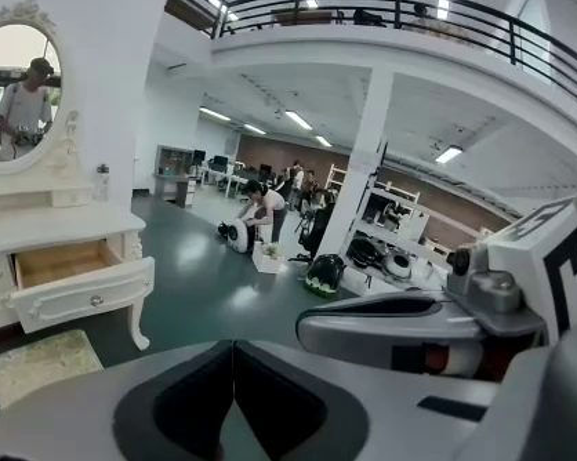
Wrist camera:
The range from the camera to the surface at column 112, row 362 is 2 feet.
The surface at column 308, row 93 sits 12 feet from the camera.
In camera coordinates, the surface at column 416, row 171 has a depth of 19 feet.
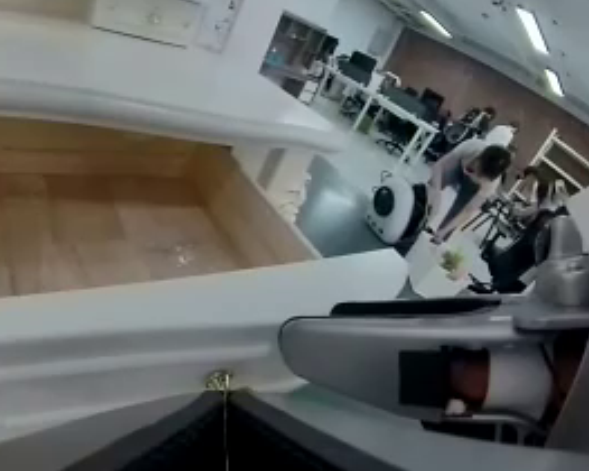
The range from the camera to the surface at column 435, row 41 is 18 feet.
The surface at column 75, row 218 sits 1 foot from the camera.
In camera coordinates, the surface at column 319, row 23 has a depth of 14 feet.
